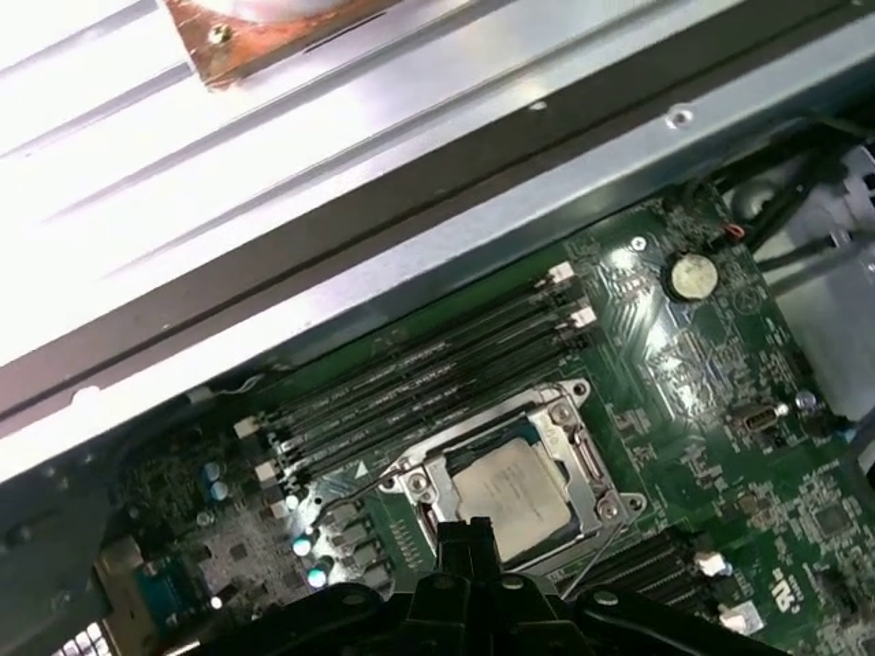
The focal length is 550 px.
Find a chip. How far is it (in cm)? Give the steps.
Pixel: (513, 484)
Endpoints: (485, 454), (539, 543)
Size in the image = √((539 - 485)² + (543 - 454)²) = 104 px
True size ≈ 4.4 cm
Depth = focal length × true size / size in the image = 550 × 4.4 / 104 = 23.3 cm
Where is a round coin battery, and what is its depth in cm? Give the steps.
Pixel: (693, 274)
Endpoints: (667, 277), (718, 277)
Size in the image = 718 - 667 = 51 px
True size ≈ 2.2 cm
Depth = focal length × true size / size in the image = 550 × 2.2 / 51 = 23.7 cm
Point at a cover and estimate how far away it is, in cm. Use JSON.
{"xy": [435, 489], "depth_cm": 23.3}
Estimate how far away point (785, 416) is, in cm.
23.7
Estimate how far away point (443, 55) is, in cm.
27.1
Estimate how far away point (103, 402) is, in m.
0.095
